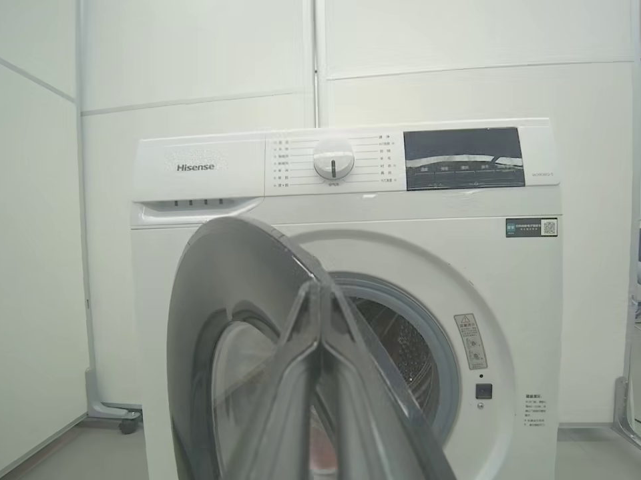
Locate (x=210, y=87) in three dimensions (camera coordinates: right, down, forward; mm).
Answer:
(-365, -511, 1106)

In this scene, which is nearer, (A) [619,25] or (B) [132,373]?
(A) [619,25]

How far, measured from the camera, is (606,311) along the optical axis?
0.970 m

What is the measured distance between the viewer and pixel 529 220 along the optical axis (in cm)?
41.7

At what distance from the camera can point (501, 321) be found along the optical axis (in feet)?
1.372

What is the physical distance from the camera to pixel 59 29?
1.070 m

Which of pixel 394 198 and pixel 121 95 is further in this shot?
pixel 121 95

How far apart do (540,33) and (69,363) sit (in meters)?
1.848

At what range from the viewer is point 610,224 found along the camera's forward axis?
951 mm

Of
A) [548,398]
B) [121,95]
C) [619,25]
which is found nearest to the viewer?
[548,398]

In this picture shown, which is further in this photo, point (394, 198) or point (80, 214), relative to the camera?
point (80, 214)

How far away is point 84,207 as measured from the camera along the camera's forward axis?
1163 millimetres

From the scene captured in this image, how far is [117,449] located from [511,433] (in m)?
1.196

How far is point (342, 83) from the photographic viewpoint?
1050mm

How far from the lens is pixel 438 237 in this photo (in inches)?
16.78

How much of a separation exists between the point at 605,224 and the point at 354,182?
944 millimetres

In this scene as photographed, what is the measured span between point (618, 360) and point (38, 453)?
1.894 metres

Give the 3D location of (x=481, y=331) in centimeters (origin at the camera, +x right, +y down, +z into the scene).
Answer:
(21.8, 12.5, 43.5)

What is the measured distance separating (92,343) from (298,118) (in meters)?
1.117

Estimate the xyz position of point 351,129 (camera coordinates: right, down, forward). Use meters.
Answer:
(0.043, -0.151, 0.457)

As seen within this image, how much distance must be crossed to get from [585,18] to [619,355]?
1.010 meters

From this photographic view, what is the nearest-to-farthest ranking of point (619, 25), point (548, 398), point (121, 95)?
point (548, 398), point (619, 25), point (121, 95)

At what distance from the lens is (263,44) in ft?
3.553
